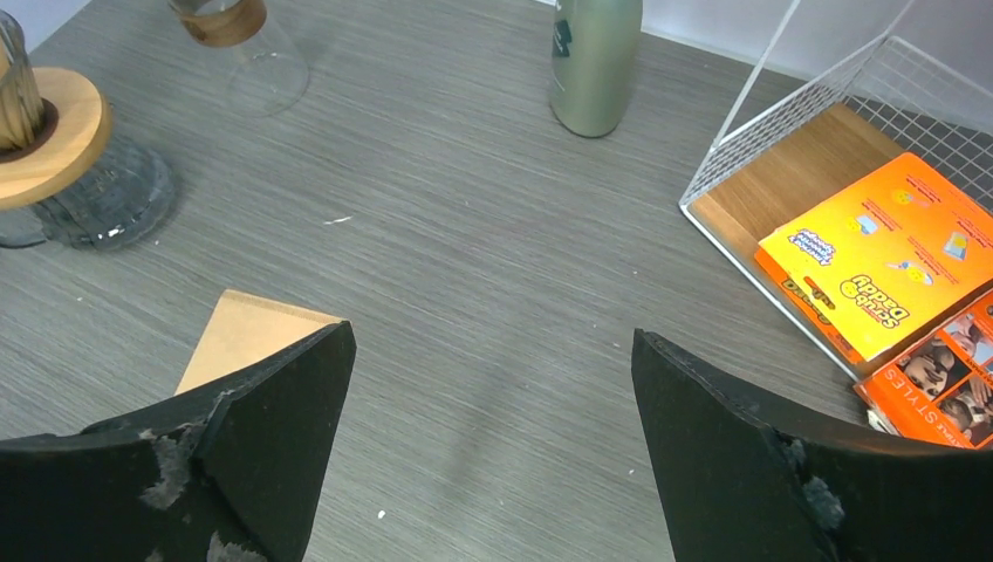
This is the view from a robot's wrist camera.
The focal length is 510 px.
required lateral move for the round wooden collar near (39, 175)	Left
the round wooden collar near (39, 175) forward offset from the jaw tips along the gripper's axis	7 inches
